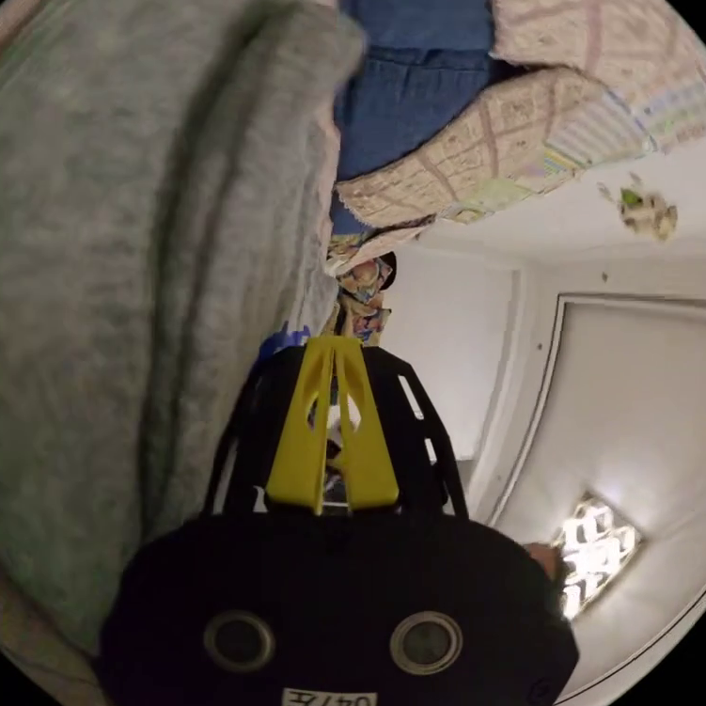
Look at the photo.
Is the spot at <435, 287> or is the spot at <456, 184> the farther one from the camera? The spot at <435, 287>.
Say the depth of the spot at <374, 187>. Approximately 1.12 m.
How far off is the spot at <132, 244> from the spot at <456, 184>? Approximately 1.58 m.
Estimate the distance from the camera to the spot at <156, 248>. Approximately 0.12 m.
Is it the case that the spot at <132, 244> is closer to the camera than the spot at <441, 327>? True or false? True.
